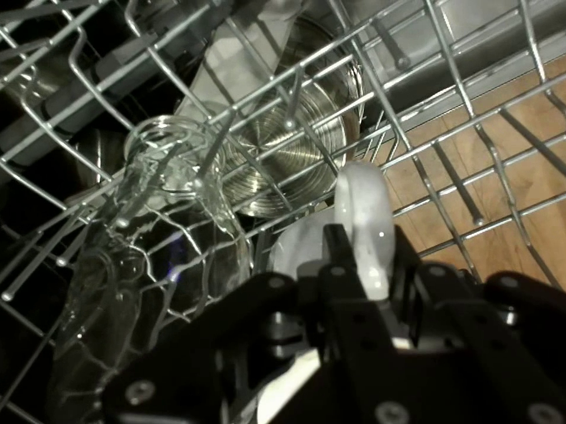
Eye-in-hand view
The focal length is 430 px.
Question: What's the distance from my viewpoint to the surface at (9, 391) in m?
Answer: Roughly 0.286 m.

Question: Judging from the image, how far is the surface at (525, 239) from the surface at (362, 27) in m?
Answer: Roughly 0.191 m.

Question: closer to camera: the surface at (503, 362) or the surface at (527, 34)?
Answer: The surface at (503, 362).

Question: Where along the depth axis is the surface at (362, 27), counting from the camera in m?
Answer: Roughly 0.217 m.

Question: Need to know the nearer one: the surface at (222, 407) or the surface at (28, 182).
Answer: The surface at (222, 407).

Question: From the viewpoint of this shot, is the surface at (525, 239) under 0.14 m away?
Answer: Nope.

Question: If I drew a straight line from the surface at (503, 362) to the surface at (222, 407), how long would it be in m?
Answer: Roughly 0.056 m.

